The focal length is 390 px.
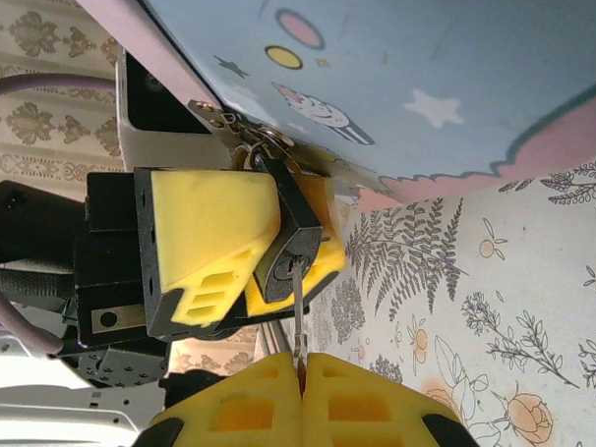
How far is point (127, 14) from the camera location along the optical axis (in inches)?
2.74

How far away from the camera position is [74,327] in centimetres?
25.9

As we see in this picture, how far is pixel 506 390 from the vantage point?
0.476ft

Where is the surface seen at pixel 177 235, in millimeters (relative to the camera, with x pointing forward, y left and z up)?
(98, 31, -3)

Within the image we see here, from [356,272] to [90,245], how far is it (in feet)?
0.669

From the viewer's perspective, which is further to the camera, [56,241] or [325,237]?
[56,241]

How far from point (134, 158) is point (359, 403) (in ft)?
0.478

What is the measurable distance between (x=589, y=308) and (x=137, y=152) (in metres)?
0.180

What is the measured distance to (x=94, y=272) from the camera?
144 mm

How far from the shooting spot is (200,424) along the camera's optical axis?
0.062 metres

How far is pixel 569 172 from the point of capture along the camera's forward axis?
12.9cm

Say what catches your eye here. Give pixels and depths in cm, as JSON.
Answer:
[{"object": "floral table", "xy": [502, 315], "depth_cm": 15.1}]

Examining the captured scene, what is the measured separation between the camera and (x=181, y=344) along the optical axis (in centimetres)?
74.8

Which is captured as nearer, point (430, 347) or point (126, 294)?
point (126, 294)

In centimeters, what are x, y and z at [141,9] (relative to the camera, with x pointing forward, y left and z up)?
(6.7, 2.8, 3.8)

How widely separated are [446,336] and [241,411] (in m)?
0.141

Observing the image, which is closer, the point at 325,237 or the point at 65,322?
the point at 325,237

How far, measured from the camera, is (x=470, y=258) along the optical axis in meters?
0.174
